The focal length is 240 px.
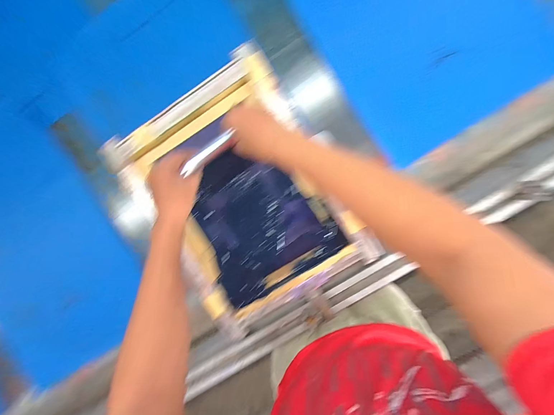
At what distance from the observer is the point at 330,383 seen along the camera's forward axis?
0.31 meters

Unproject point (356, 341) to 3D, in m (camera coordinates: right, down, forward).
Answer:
(0.119, 0.201, 0.364)

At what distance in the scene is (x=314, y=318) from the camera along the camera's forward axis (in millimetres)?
498

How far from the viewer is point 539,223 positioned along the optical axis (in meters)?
1.19

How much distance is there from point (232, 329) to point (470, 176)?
609 millimetres

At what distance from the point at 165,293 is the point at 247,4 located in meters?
0.60

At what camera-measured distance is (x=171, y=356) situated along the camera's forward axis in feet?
0.99

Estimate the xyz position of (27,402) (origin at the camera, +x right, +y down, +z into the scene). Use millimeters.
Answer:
(-595, 467, 579)

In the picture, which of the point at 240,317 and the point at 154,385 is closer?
the point at 154,385

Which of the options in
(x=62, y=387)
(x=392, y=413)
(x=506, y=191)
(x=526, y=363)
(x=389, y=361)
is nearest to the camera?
(x=526, y=363)

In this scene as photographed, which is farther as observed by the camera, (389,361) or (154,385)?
(389,361)

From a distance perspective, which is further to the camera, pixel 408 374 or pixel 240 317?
pixel 240 317

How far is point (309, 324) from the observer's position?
0.50 m

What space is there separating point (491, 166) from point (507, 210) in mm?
101

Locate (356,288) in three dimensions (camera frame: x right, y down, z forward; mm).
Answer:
(166, 170, 509)

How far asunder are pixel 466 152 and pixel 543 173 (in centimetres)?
12.6

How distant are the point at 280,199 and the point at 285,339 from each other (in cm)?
30.6

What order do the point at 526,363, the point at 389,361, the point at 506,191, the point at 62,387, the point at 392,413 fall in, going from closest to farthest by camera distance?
the point at 526,363
the point at 392,413
the point at 389,361
the point at 506,191
the point at 62,387

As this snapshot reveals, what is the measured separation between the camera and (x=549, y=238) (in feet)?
3.82

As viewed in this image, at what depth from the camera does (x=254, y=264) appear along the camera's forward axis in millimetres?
530

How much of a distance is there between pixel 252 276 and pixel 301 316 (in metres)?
0.14

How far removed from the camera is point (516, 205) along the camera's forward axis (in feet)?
1.53

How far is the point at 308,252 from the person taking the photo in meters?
0.53
